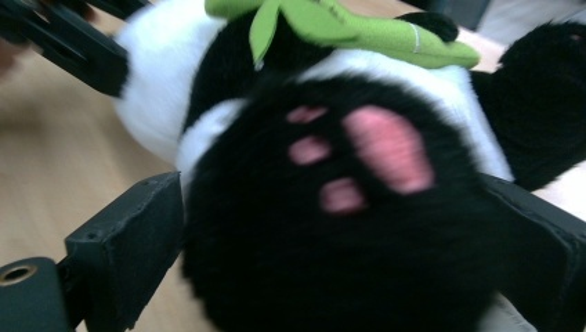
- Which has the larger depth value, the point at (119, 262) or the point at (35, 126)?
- the point at (35, 126)
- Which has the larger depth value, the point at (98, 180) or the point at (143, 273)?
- the point at (98, 180)
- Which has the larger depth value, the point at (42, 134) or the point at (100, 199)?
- the point at (42, 134)
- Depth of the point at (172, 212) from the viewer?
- 78 mm
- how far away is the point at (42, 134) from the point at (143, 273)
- 208 mm
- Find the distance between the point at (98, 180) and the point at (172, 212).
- 142 mm
